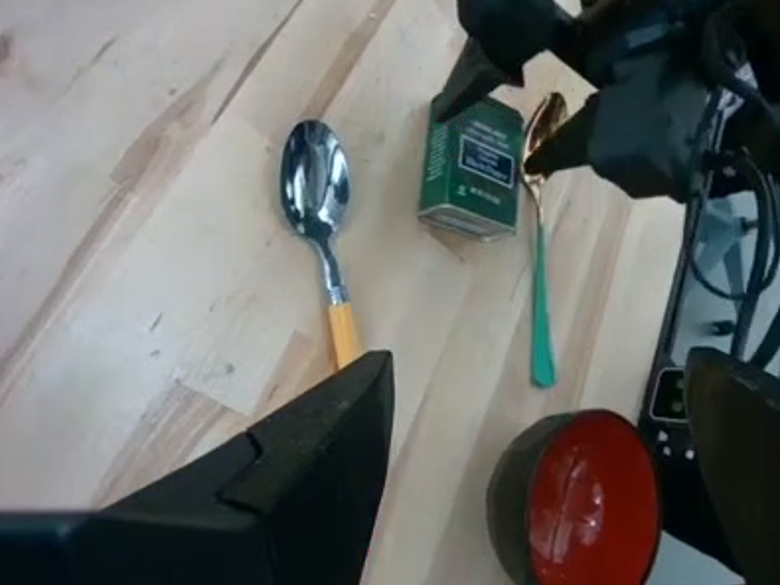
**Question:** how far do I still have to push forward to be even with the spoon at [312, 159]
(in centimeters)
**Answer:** 22.6 cm

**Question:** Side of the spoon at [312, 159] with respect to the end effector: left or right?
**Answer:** left

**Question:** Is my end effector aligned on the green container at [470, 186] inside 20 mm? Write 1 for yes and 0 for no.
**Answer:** 0

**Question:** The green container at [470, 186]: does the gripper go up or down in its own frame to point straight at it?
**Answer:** down

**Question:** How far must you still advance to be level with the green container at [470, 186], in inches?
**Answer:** 10.8 in

